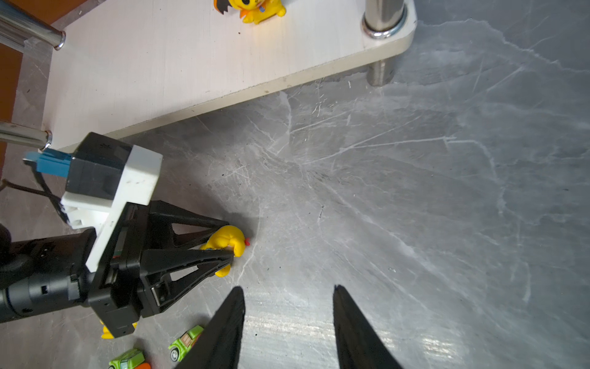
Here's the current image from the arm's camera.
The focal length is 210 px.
In this picture, how far from the camera is the surface at (290, 202)? (in centimeters) Digits only.
Answer:
22.8
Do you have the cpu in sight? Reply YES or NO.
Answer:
NO
I'd like the distance from the camera to the surface at (390, 355). (in centimeters) Digits only.
Answer:
5.9
Give the pixel coordinates of a chrome shelf leg. If it isn't there, say missing.
Answer:
(381, 19)
